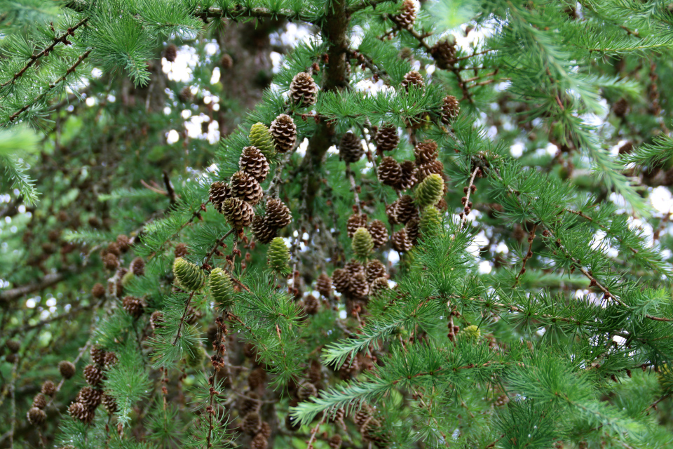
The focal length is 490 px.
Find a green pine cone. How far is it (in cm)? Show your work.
Position in the image: (221, 287)
Edge pixels: (216, 268), (226, 306)
Size in pixels = sqrt((226 - 216)^2 + (306 - 268)^2) = 39 px
Real size: about 3.0 cm
Distance = focal length * real size / size in pixels = 490 * 3.0 / 39 = 37.7 cm
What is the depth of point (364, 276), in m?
0.461
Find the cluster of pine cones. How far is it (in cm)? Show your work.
Position in the image: (94, 387)
Edge pixels: (84, 421), (104, 351)
Size in pixels = sqrt((104 - 84)^2 + (421 - 351)^2) = 73 px
Real size: about 7.1 cm
Distance = focal length * real size / size in pixels = 490 * 7.1 / 73 = 47.7 cm
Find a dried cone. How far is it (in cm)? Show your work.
Position in the image: (284, 132)
Edge pixels: (282, 114), (285, 152)
Size in pixels = sqrt((285 - 282)^2 + (152 - 114)^2) = 38 px
Real size: about 3.3 cm
Distance = focal length * real size / size in pixels = 490 * 3.3 / 38 = 42.6 cm
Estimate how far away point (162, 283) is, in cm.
51.8
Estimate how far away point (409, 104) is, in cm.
41.3
